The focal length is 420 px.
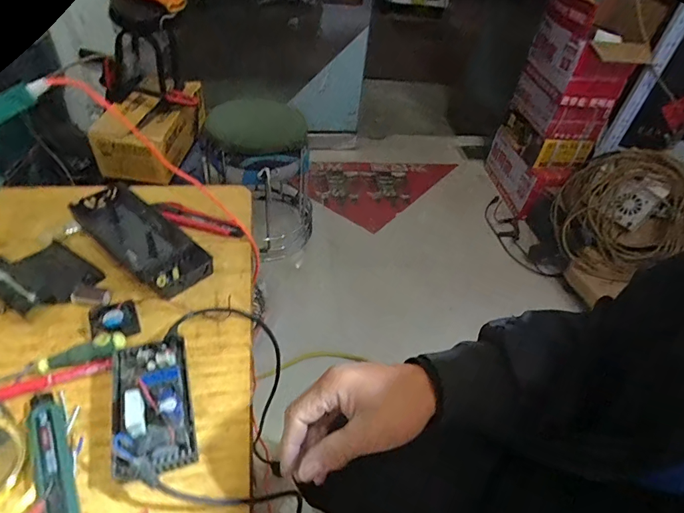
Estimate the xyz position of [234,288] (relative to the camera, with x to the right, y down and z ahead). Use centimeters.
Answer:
(-14.2, 4.2, 55.6)

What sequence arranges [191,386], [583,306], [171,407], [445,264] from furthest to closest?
[445,264] → [583,306] → [191,386] → [171,407]

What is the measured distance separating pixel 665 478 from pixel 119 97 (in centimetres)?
147.9

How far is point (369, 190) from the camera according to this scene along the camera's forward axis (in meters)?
1.66

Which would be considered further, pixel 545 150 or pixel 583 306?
pixel 545 150

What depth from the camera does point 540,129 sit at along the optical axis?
1.50m

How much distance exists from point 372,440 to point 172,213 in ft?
1.49

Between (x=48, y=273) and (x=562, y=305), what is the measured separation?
132.1 cm

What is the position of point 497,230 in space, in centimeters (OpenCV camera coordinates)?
(57.7, -9.5, 155.9)

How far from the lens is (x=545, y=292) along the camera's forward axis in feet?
4.44

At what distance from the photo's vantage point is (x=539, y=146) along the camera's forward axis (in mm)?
1467

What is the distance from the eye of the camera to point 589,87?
125.7 centimetres

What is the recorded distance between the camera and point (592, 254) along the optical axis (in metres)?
1.33

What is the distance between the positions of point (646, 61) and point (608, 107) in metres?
0.17

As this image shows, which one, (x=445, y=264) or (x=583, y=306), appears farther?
(x=445, y=264)

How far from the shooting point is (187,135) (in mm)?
1340

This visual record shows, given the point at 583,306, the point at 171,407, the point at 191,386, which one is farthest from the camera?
the point at 583,306

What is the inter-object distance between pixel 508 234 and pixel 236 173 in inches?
38.69

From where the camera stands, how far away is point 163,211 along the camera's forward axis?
0.63 m

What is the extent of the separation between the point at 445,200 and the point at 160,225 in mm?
1214

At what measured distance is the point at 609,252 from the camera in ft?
4.39

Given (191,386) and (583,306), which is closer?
(191,386)

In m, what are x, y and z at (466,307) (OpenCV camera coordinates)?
(0.428, 0.177, 1.439)
